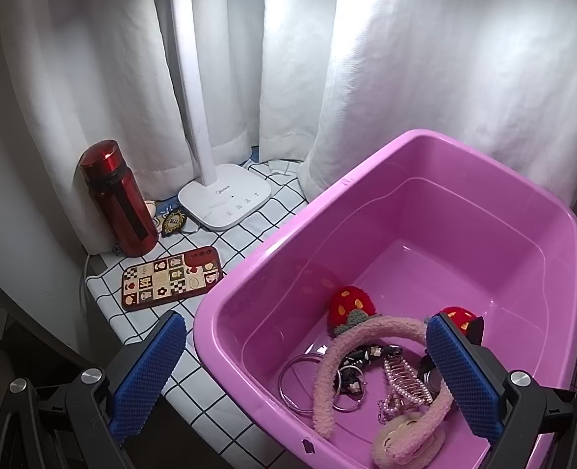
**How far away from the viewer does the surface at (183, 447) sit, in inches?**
32.0 inches

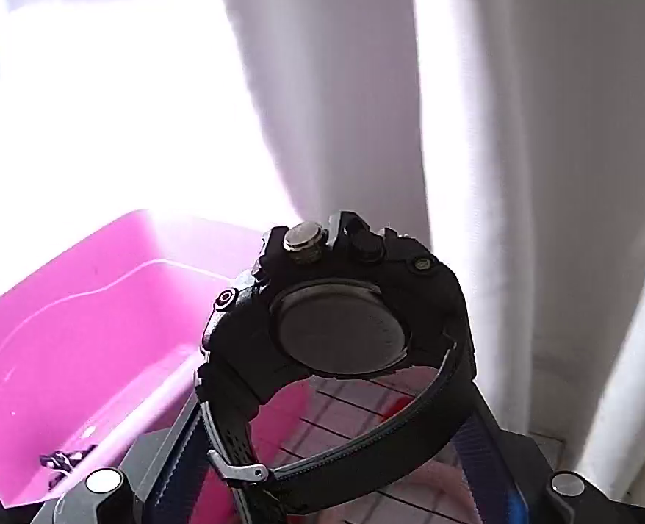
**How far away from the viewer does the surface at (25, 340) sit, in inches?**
14.8 inches

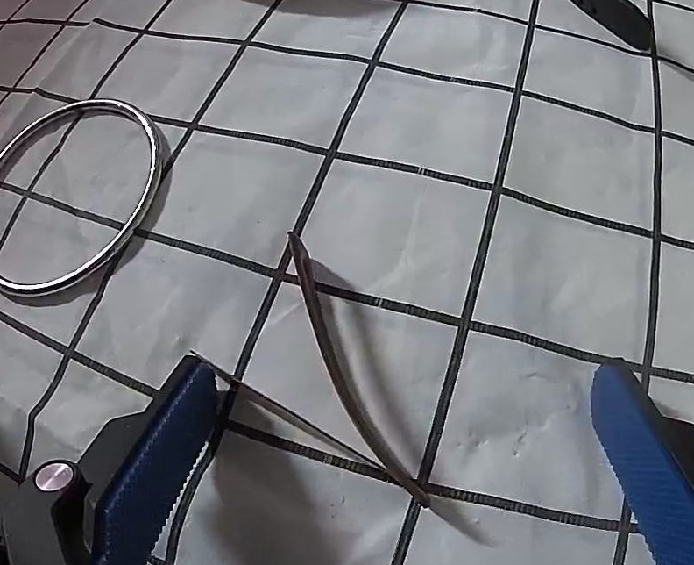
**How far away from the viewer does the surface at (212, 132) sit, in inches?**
6.5 inches

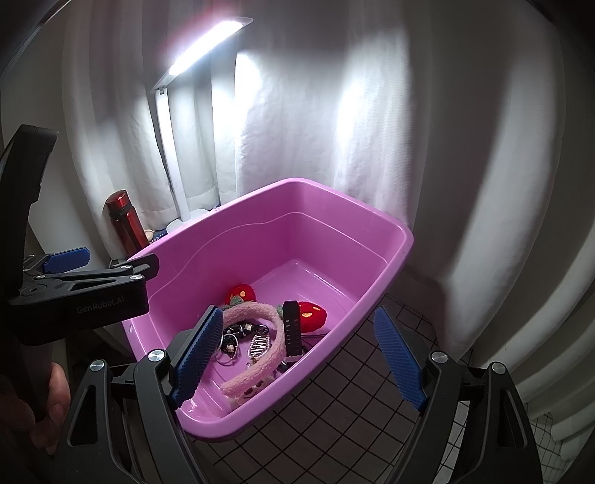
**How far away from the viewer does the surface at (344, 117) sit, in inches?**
12.3 inches

